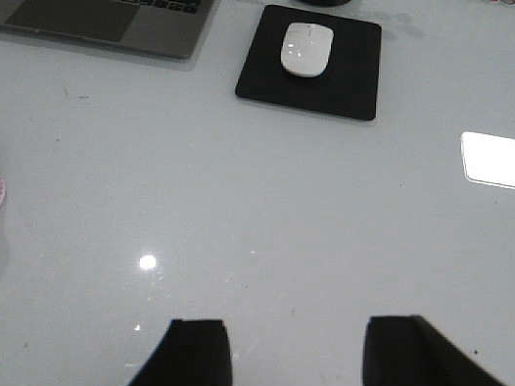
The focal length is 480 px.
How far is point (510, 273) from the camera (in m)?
0.442
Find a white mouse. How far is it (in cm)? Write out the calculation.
Position in the image: (306, 43)
Opposite edges: (283, 44), (328, 55)
Size in pixels = sqrt((328 - 283)^2 + (55 - 44)^2) = 46 px
True size ≈ 5.6 cm
Depth = focal length * true size / size in pixels = 480 * 5.6 / 46 = 58.4 cm
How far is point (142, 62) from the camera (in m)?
0.570
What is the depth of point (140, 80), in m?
0.550
